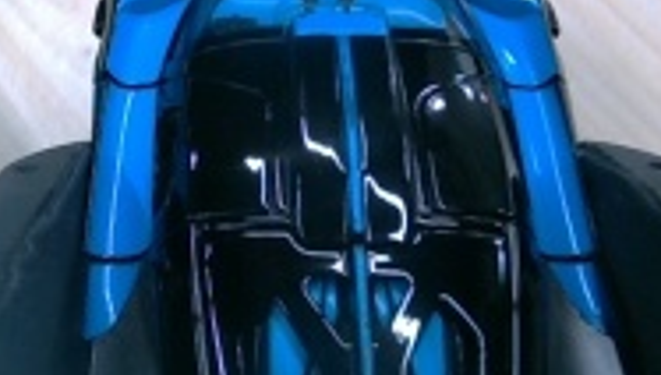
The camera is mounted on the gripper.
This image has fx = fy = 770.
The glossy blue-and-black toy car seen at (x=337, y=185) has a depth from the camera of 79 mm.
The spot at pixel (x=164, y=139) sits 84 mm from the camera.
The camera is separated from the spot at pixel (x=457, y=1) by 91 mm.
The distance between the lens and the spot at pixel (x=535, y=111) is 90 mm.
Between the spot at pixel (x=570, y=33) and the spot at pixel (x=609, y=334), the one that lies farther from the camera is the spot at pixel (x=570, y=33).
The actual distance between the glossy blue-and-black toy car seen at (x=337, y=185) and the spot at pixel (x=164, y=139) is close to 20 mm.
The camera is separated from the spot at pixel (x=507, y=107) by 88 mm.
